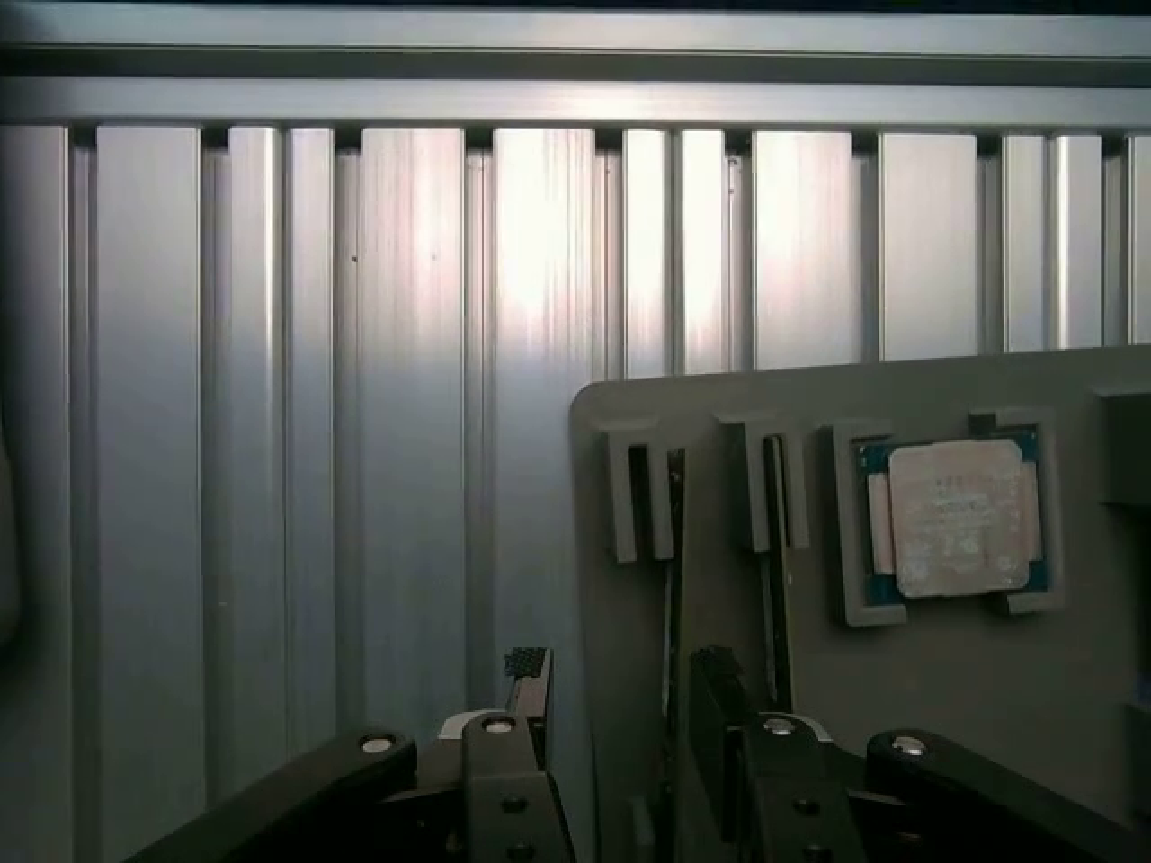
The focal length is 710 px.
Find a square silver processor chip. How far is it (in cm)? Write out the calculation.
Pixel: (954, 518)
Endpoints: (954, 440), (964, 596)
Size in the image = √((964 − 954)² + (596 − 440)²) = 156 px
Physical size ≈ 4.4 cm
Distance from the camera = focal length × physical size / size in the image = 710 × 4.4 / 156 = 20.0 cm
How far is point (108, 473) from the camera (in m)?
0.211
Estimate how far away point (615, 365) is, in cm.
21.6
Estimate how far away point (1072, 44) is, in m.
0.218
